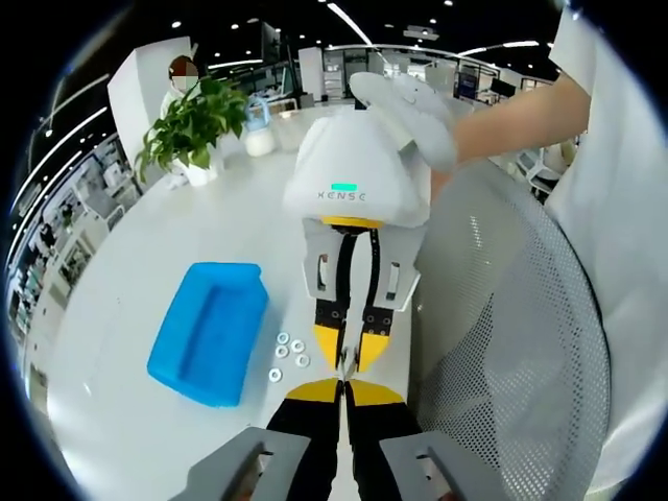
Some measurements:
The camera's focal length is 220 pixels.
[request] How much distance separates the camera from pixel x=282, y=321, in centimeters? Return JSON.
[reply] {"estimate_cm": 25.8}
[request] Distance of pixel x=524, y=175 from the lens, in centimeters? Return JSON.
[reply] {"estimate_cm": 15.4}
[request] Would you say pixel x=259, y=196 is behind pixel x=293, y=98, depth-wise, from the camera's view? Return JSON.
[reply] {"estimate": false}
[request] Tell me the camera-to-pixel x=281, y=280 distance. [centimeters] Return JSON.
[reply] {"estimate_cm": 29.8}
